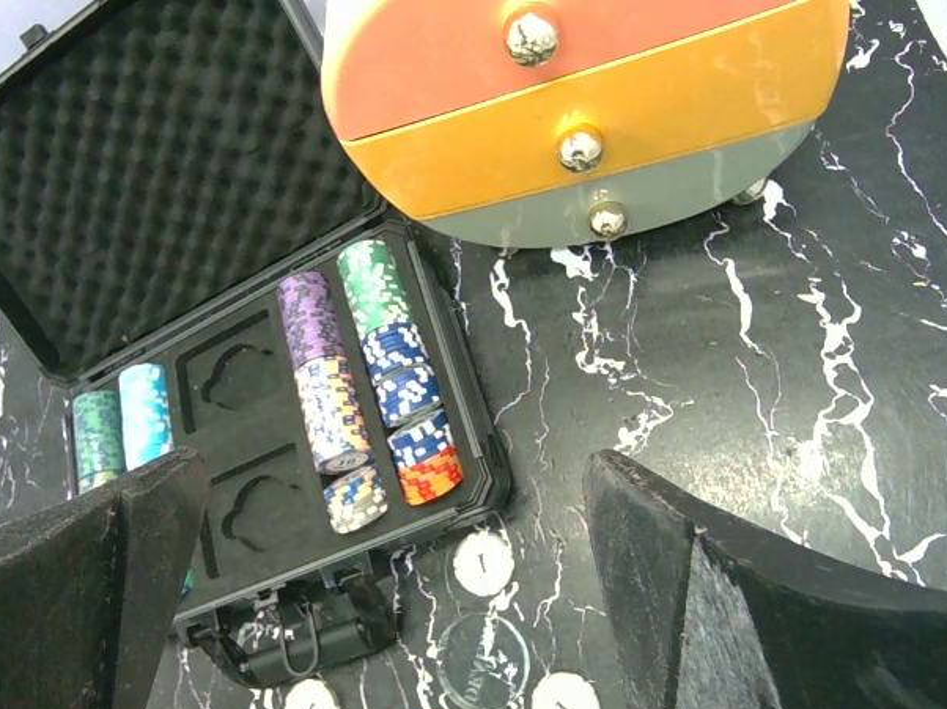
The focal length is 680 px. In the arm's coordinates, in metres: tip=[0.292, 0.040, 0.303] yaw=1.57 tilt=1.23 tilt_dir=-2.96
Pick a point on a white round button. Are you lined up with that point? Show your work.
White round button: at (310, 698)
Going straight down, the gripper lands at: (629, 551)
Gap right in the image ~ -0.216 m
Gap up in the image ~ -0.088 m
Image right, in the arm's axes = (cos(yaw), sin(yaw)) = (cos(1.57), sin(1.57)) = (0.001, 1.000)
Image up, in the arm's axes = (-sin(yaw), cos(yaw)) = (-1.000, 0.001)
Move = gap right * image right + gap up * image up = -0.216 * (0.001, 1.000) + (-0.088) * (-1.000, 0.001) = (0.088, -0.216) m
Target = tip + move = (0.292, 0.040) + (0.088, -0.216) = (0.380, -0.176) m
Distance to move = sqrt(0.088**2 + (-0.216)**2) = 0.233 m
Lined up (within 0.02 m)? 0.233 >= 0.02, so no
